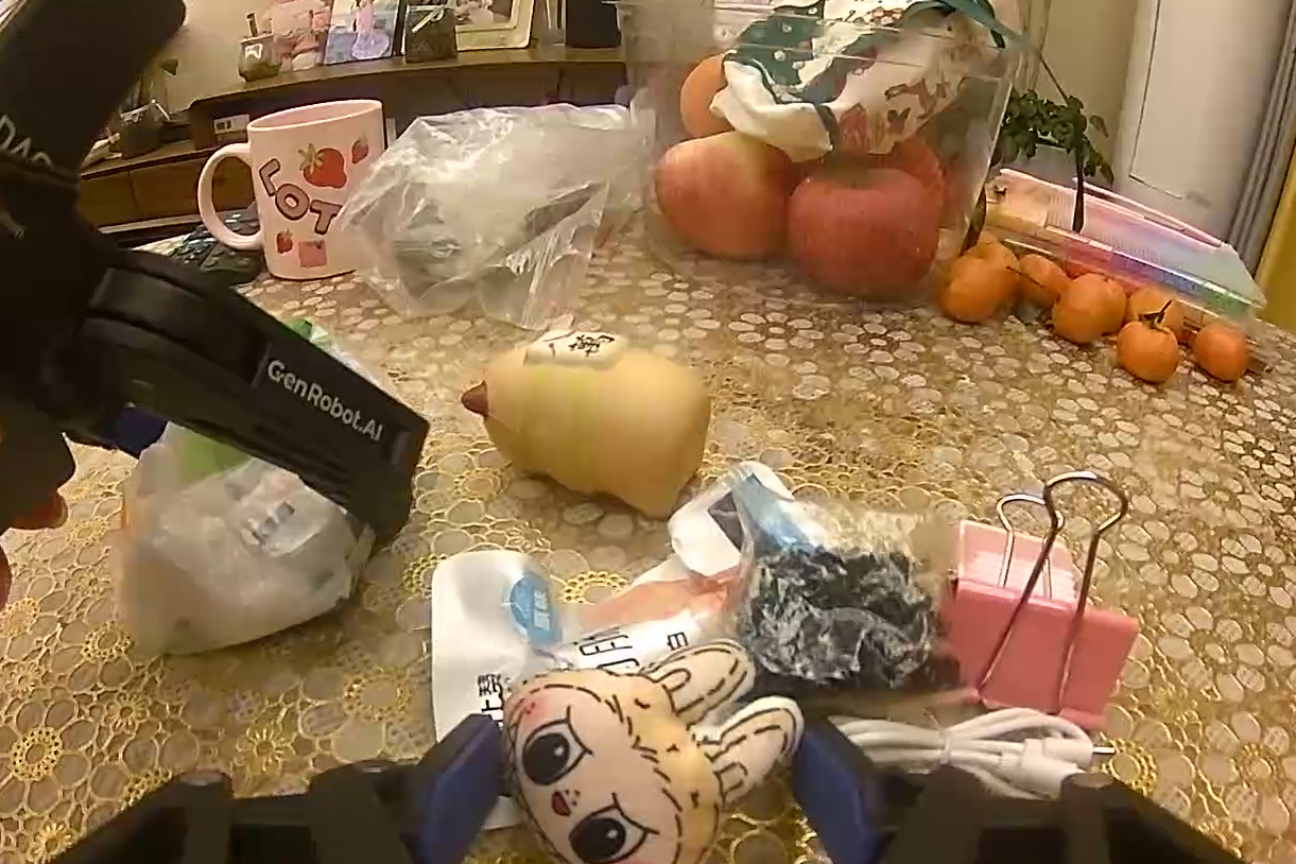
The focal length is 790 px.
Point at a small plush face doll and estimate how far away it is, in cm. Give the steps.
Position in the image: (624, 782)
Edges: (562, 672), (716, 829)
Size in pixels = √((716 - 562)² + (829 - 672)²) = 220 px
Real size ≈ 3.7 cm
Distance from the camera = focal length × real size / size in pixels = 790 × 3.7 / 220 = 13.3 cm
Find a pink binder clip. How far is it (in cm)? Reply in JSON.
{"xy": [1025, 648], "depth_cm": 17.7}
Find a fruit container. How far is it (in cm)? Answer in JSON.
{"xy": [866, 217], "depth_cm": 35.1}
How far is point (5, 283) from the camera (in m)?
0.096
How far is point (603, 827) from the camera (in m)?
0.121
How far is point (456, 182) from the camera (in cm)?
32.8
